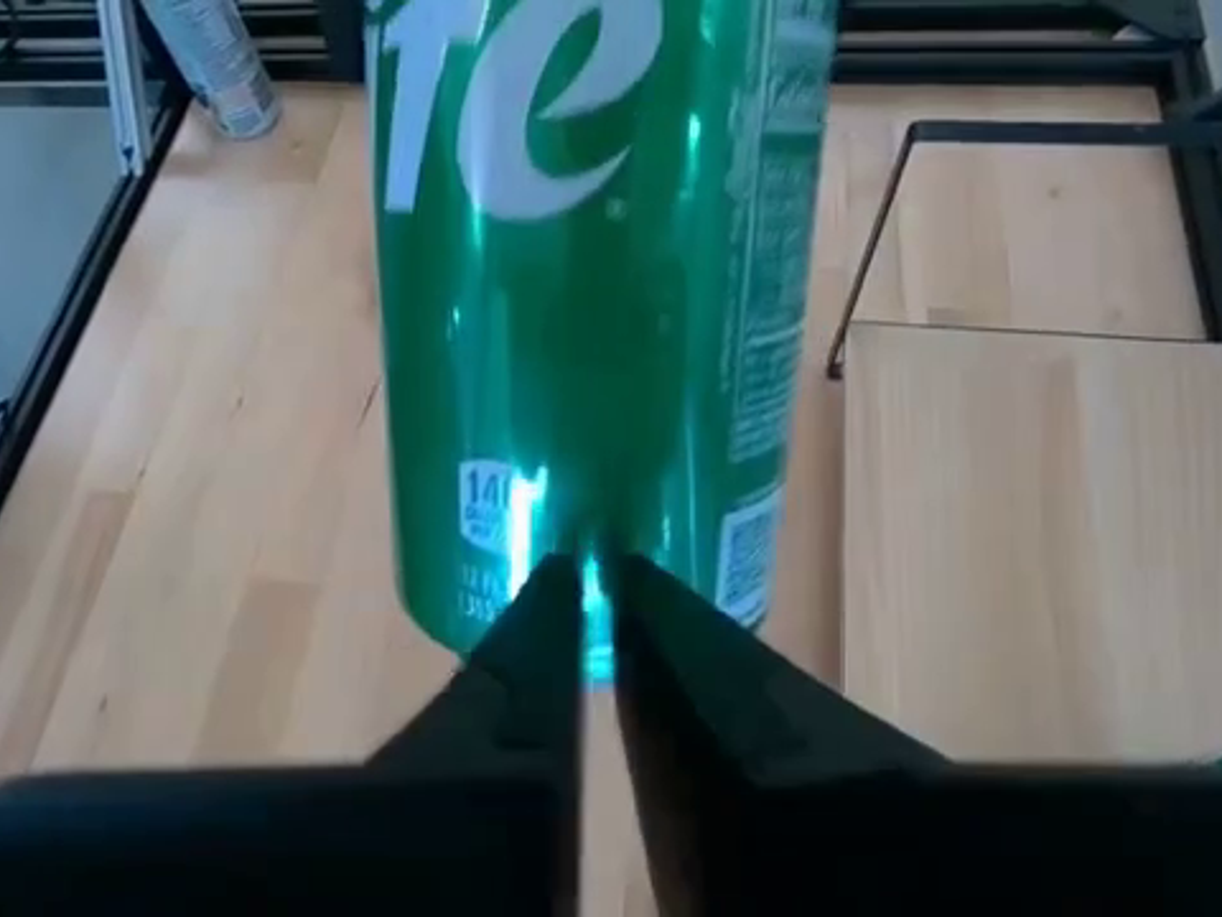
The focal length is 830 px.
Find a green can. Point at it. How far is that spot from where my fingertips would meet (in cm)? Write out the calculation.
Where the fingertips would meet: at (589, 599), depth ≈ 10.9 cm
Green can: at (599, 126), depth ≈ 10.1 cm
Forward = object depth − fingertip depth = 10.1 − 10.9 = -0.8 cm
Right of the fingertips ≈ 0.1 cm
Down from the fingertips ≈ -5.9 cm
Total distance = √(forward² + right² + down²) = √((-0.8)² + 0.1² + (-5.9)²) = 6.0 cm
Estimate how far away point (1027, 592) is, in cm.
37.6
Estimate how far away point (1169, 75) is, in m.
0.543
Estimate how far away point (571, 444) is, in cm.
11.2
